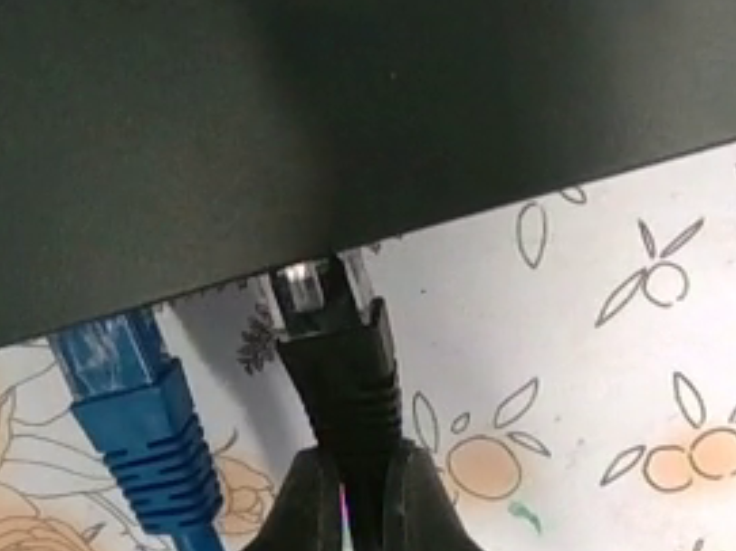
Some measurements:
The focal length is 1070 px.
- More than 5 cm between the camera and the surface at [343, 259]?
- yes
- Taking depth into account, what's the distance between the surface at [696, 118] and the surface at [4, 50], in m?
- about 0.072 m
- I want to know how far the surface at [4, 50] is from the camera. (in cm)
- about 11.2 cm
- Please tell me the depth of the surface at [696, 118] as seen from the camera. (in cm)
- about 11.2 cm
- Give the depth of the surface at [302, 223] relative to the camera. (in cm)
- about 11.9 cm
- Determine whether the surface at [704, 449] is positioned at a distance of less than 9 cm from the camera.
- no
